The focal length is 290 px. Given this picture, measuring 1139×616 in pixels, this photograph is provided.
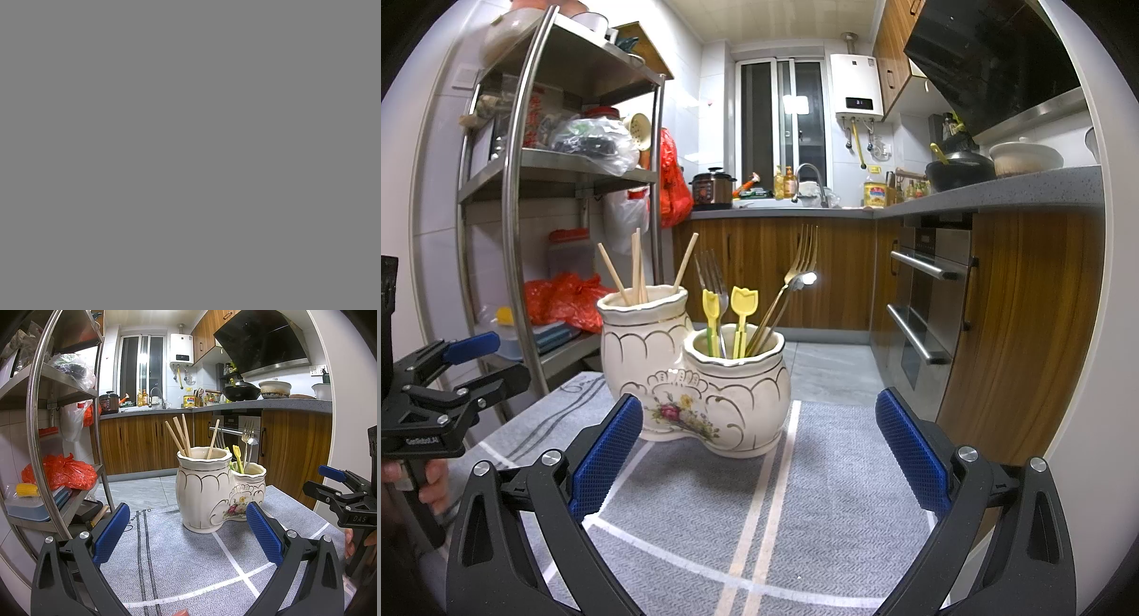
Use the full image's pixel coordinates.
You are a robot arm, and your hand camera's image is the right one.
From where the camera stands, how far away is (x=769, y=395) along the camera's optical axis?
0.22 m

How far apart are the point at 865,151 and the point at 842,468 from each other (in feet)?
7.20

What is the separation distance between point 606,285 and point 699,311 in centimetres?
74.8

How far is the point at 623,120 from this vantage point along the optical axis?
3.439ft

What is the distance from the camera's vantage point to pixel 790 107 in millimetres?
1957

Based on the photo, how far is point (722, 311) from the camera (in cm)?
26.3

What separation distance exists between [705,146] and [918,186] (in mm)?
1541

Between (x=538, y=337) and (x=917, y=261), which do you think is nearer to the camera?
(x=538, y=337)

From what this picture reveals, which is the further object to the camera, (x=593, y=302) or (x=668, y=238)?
(x=668, y=238)

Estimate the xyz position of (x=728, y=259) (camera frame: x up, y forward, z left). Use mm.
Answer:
(320, 1691, 189)

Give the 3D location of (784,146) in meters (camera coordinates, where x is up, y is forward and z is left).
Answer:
(1.339, 2.065, -0.193)

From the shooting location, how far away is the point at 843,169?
191.1 centimetres

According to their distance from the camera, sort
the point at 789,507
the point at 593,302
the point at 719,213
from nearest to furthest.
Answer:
the point at 789,507
the point at 593,302
the point at 719,213

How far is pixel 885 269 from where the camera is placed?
1293 millimetres

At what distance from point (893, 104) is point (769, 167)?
3.637ft

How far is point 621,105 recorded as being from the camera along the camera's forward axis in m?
1.02

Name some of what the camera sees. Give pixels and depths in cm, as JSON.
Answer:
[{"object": "ceramic holder", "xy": [694, 375], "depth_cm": 21.6}]

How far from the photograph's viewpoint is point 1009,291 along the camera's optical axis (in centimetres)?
34.4
